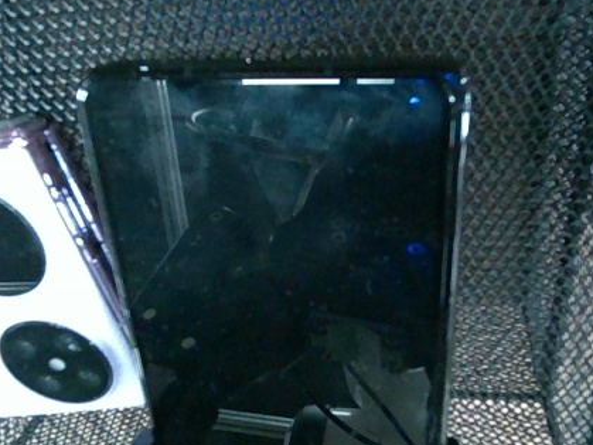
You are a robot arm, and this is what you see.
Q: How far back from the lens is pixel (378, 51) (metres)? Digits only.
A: 0.236
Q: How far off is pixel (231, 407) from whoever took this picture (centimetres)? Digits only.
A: 13.3
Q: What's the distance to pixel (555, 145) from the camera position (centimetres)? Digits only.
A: 22.9
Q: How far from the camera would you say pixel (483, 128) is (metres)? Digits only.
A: 0.241
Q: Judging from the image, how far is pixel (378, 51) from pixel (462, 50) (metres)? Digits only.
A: 0.035
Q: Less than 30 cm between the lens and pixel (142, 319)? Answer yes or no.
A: yes
